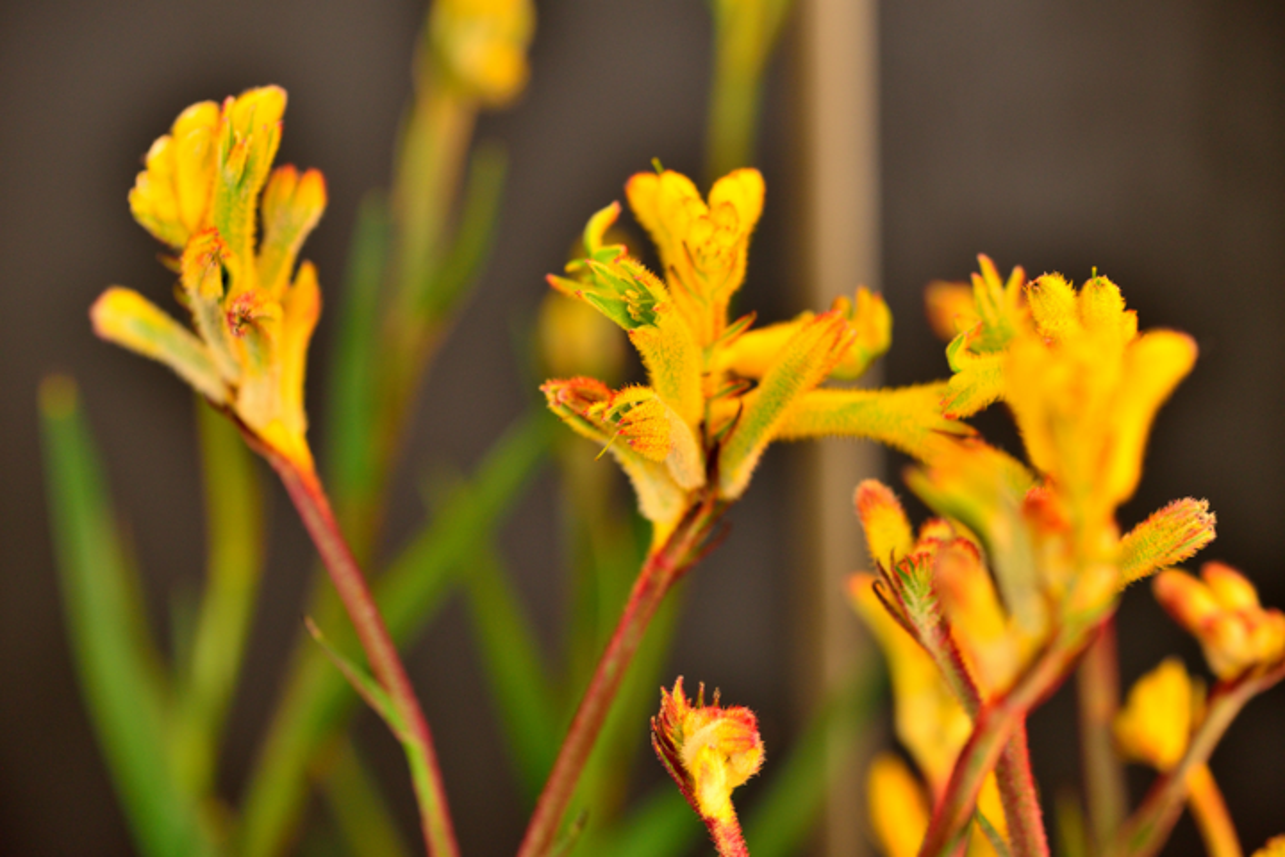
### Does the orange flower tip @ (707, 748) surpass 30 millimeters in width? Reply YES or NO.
NO

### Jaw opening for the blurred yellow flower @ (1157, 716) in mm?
Around 15 millimeters, I'd say.

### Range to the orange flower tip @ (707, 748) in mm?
184 millimeters, roughly.

